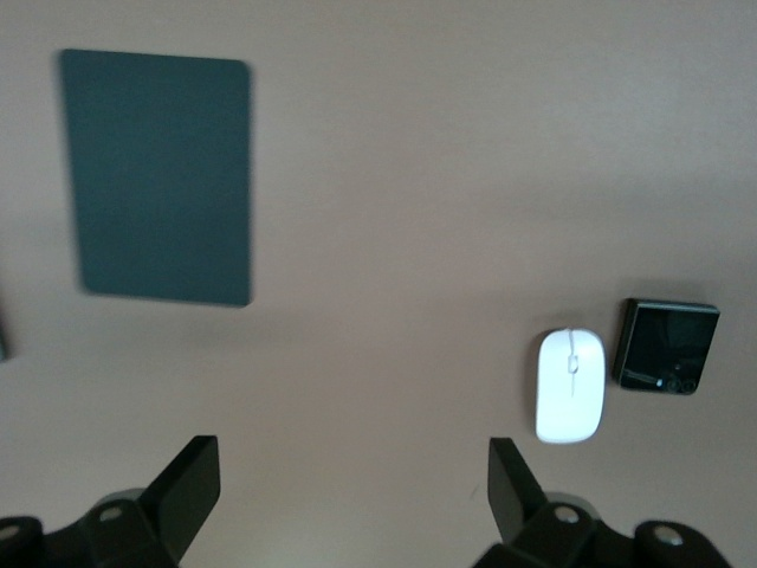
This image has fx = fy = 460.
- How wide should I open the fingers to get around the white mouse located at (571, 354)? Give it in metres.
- The white mouse located at (571, 354): about 0.057 m.
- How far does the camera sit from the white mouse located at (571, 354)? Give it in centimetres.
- Around 39.9 cm.
